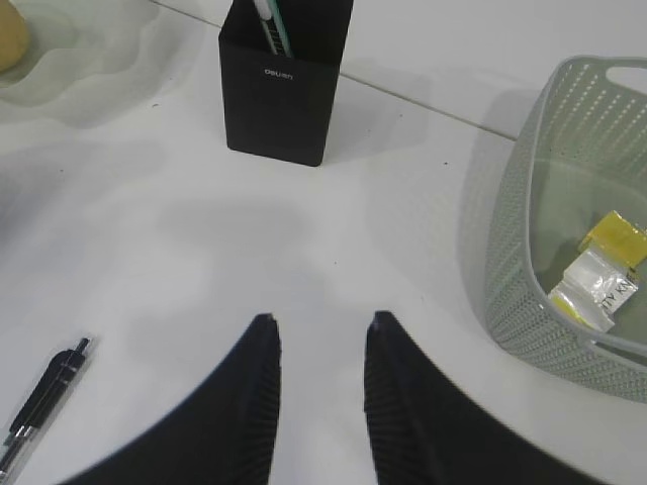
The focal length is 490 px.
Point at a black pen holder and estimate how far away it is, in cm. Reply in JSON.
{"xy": [285, 86], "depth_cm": 31.5}
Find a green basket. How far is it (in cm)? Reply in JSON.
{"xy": [525, 263], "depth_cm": 25.0}
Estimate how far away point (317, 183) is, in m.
0.375
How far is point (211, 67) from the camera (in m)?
0.425
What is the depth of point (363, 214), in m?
0.365
